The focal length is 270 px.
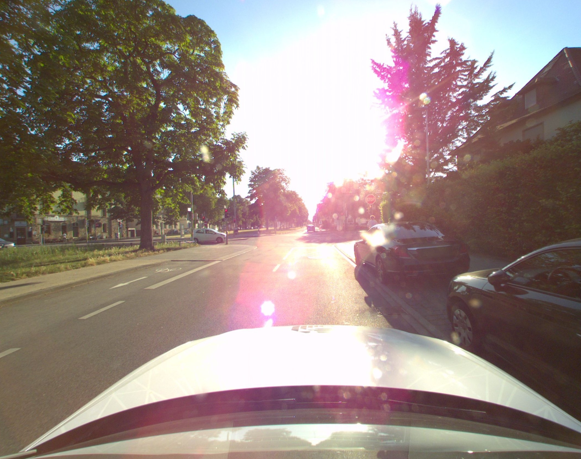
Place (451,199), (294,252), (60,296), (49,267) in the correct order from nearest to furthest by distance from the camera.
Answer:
(60,296) < (49,267) < (451,199) < (294,252)

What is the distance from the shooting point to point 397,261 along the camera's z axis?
18.9 ft

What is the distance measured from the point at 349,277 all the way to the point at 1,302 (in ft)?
24.6

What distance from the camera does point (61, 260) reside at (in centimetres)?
1133

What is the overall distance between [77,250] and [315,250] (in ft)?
43.7

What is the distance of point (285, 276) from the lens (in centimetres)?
766

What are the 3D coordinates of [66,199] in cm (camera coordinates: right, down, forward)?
(-1269, -171, 1616)

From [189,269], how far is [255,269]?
223 cm

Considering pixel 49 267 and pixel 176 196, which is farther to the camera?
pixel 176 196

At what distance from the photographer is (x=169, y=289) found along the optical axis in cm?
651

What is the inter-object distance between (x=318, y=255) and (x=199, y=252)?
21.8 feet

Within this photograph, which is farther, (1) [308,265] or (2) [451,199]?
(2) [451,199]

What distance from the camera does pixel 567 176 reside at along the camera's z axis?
5.57 m

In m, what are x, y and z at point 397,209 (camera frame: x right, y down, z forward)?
(7.19, -1.30, 17.23)

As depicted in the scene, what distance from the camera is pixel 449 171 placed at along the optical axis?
15588mm

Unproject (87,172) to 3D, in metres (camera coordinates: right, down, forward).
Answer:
(-10.84, -3.06, 15.15)

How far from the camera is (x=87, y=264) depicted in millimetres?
10559

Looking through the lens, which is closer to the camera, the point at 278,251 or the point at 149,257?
the point at 149,257

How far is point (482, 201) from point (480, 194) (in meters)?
0.37

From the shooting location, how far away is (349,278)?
7198mm

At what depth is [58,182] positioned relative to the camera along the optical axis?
530 inches

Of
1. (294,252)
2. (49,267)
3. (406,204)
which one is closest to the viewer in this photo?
(49,267)

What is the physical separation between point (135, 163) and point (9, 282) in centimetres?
903
